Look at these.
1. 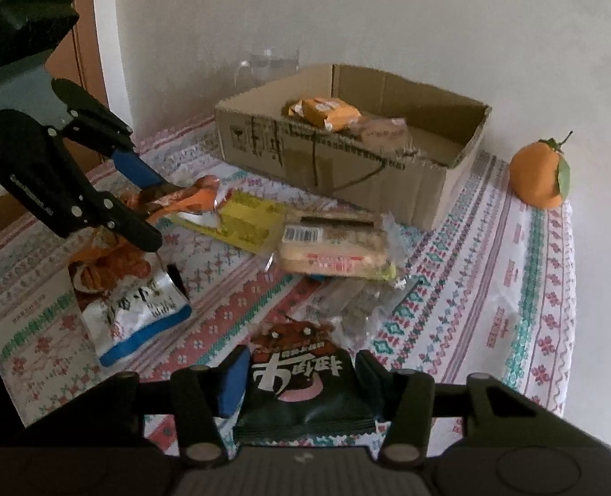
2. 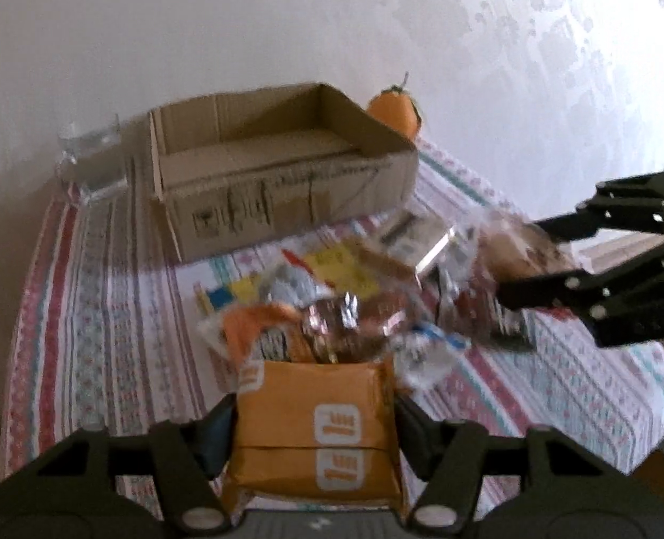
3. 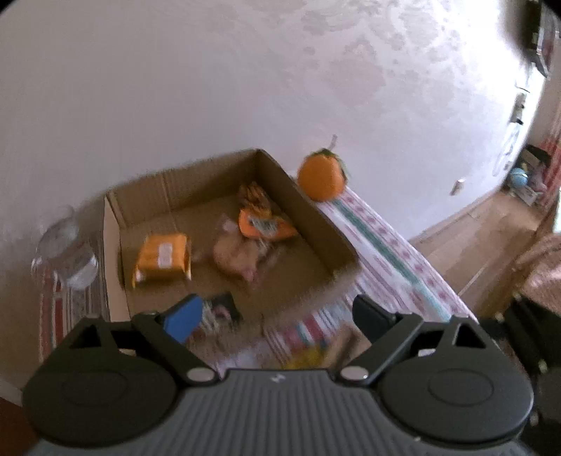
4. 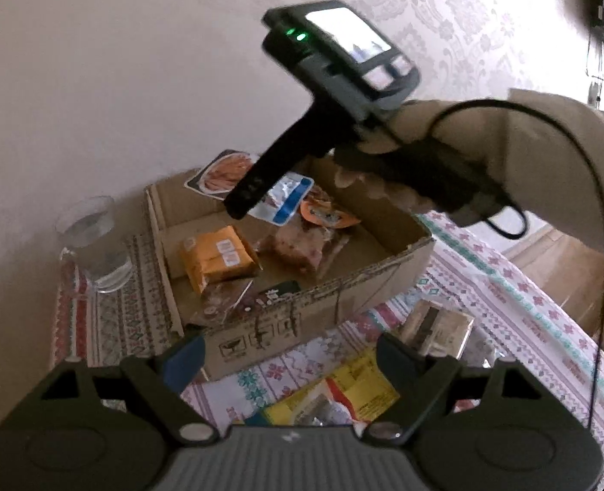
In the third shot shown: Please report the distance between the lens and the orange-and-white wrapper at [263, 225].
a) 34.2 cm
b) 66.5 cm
a) 34.2 cm

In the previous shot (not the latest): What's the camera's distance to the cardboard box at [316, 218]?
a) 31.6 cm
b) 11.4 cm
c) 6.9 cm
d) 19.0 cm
a) 31.6 cm

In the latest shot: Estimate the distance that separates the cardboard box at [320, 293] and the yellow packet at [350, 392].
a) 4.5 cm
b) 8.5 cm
b) 8.5 cm

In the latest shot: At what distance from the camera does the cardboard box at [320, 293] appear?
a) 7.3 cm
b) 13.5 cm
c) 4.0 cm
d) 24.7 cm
d) 24.7 cm

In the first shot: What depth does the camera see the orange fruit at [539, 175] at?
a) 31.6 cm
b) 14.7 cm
a) 31.6 cm

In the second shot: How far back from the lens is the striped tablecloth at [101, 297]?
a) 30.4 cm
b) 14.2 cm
a) 30.4 cm

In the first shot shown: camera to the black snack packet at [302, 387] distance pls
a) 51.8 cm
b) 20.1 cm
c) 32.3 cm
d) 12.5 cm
d) 12.5 cm

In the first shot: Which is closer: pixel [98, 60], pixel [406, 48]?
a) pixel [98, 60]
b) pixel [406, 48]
b) pixel [406, 48]

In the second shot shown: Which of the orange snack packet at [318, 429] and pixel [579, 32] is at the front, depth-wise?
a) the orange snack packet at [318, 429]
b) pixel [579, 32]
a) the orange snack packet at [318, 429]

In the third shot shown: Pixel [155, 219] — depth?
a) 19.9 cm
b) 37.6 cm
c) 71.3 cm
b) 37.6 cm

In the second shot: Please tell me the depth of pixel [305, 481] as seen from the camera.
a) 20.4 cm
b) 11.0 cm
b) 11.0 cm

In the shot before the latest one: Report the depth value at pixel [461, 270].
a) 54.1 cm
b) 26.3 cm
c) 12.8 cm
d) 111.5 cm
d) 111.5 cm

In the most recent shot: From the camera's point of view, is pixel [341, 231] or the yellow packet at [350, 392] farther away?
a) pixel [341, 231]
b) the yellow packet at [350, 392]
a) pixel [341, 231]

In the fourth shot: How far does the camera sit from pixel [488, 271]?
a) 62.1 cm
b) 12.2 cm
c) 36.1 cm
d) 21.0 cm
c) 36.1 cm

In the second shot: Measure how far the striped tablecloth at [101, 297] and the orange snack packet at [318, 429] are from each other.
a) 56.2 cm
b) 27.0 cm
b) 27.0 cm

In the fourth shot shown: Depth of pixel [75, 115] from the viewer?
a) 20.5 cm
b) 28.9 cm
b) 28.9 cm

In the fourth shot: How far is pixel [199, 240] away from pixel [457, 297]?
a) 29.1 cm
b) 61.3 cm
a) 29.1 cm

